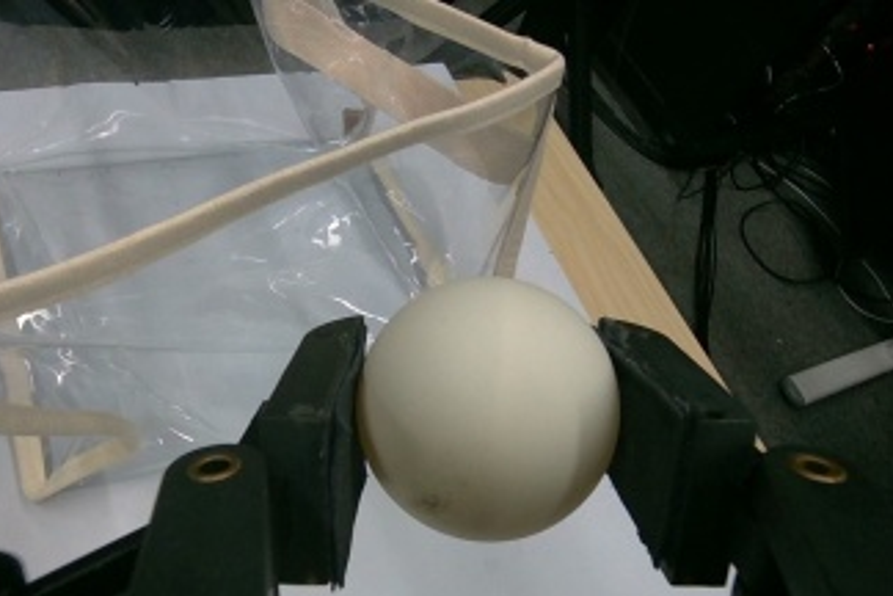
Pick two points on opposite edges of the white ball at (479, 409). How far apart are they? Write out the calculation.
Real span ≈ 3.7 cm
Endpoints: (359, 409), (618, 409)
Apparent span = 618 - 359 = 259 px
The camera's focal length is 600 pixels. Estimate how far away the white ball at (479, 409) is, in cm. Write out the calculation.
Distance = focal length · real span / apparent span = 600 · 3.7 / 259 = 8.6 cm
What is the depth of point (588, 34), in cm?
129.3
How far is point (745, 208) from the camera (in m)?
1.497
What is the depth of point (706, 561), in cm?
7.5
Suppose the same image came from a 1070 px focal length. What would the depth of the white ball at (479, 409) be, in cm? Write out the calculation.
Distance = focal length · real span / apparent span = 1070 · 3.7 / 259 = 15.3 cm
